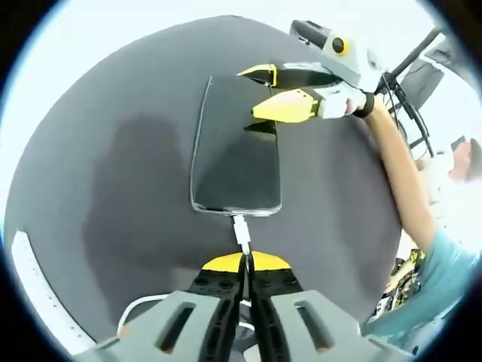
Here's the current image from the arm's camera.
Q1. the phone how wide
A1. 80 millimeters

